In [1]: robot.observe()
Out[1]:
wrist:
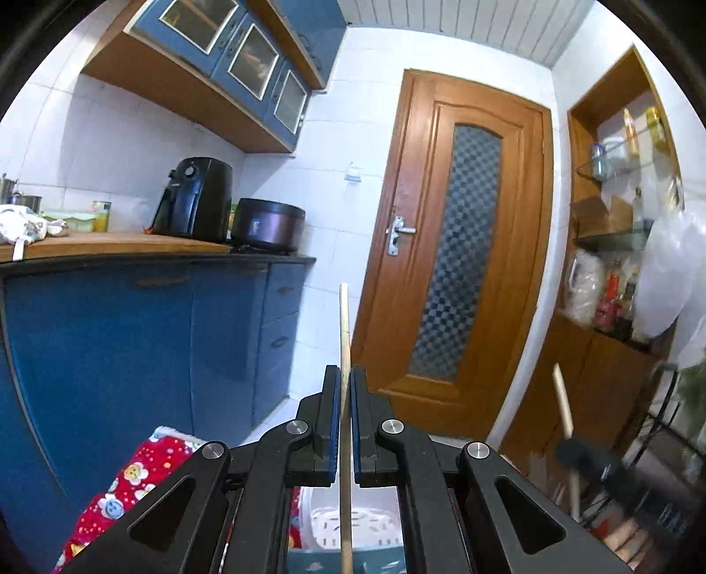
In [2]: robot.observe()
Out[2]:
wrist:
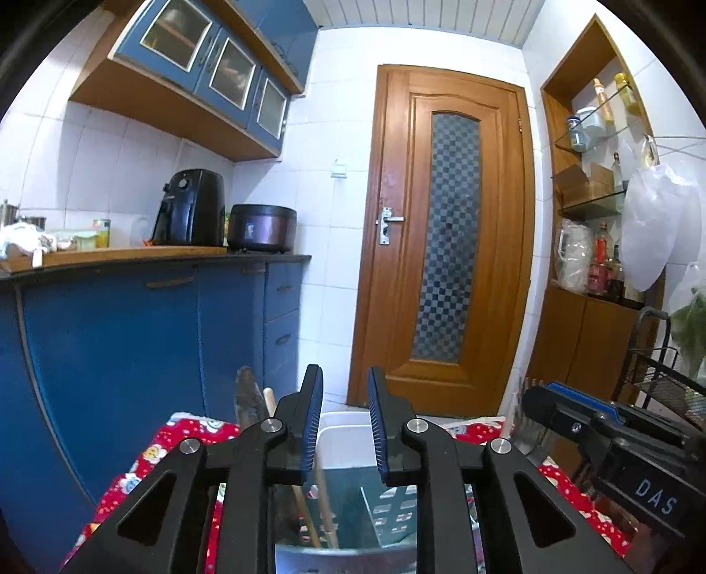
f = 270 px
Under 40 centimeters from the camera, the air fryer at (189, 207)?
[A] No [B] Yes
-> A
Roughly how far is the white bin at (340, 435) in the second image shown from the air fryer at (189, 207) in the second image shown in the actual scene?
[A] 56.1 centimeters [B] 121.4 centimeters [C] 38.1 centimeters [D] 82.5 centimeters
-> D
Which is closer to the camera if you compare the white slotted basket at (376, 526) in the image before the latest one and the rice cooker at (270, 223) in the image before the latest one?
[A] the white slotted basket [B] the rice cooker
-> A
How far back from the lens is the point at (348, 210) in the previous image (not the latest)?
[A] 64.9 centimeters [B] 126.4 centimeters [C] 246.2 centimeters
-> B
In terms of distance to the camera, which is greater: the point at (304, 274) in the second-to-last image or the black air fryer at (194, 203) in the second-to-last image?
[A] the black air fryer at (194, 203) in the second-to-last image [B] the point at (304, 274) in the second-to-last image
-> B
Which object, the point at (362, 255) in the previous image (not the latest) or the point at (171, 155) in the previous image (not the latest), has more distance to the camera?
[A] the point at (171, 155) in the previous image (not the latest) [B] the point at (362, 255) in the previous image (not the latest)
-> B
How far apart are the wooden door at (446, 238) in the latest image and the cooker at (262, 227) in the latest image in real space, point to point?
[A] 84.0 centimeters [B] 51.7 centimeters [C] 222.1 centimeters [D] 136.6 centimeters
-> A
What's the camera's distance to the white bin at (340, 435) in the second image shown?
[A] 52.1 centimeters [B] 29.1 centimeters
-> B
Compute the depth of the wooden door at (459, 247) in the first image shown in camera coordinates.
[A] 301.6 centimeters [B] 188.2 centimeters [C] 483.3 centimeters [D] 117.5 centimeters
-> D
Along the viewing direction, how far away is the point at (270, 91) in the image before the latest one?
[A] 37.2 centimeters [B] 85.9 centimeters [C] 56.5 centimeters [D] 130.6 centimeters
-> B
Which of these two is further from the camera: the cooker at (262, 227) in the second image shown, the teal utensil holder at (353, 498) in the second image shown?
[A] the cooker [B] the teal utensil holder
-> A
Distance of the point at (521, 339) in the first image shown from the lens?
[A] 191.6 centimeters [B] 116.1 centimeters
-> B
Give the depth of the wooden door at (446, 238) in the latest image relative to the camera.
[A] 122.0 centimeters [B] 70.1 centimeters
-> A
